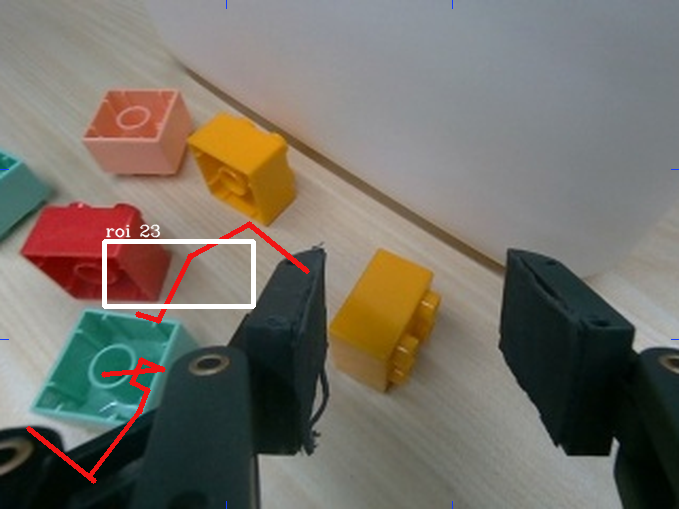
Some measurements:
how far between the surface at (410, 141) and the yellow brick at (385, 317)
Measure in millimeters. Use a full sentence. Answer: A string stretched from the surface at (410, 141) to the yellow brick at (385, 317) would measure 55 mm.
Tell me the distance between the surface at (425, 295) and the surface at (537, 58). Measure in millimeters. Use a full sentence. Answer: The surface at (537, 58) lies at a distance from the surface at (425, 295) of about 70 mm.
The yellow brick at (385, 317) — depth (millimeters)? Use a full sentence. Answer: The distance from the camera to the yellow brick at (385, 317) is 128 mm.
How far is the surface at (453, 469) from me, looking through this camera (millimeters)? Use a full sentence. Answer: Relative to the camera, the surface at (453, 469) sits at a depth of 135 mm.
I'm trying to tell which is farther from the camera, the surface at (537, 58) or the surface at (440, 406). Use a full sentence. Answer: For the surface at (537, 58) versus the surface at (440, 406), the deeper object is the surface at (440, 406).
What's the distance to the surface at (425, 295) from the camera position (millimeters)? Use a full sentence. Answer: Seen from the camera, the surface at (425, 295) lies at a depth of 135 mm.
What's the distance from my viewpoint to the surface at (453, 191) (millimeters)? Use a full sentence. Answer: Along the camera's viewing axis, the surface at (453, 191) is 145 mm out.
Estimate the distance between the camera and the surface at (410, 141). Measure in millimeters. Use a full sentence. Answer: The z-distance from the camera to the surface at (410, 141) is 142 mm.
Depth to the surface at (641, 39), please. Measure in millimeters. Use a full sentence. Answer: Looking through the camera, the surface at (641, 39) is about 78 mm away.
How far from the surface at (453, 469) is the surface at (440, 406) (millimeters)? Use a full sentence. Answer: The Euclidean distance from the surface at (440, 406) to the surface at (453, 469) measures 19 mm.
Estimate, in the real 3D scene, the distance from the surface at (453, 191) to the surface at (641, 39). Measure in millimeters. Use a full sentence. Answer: The 3D distance between the surface at (453, 191) and the surface at (641, 39) comes to 72 mm.
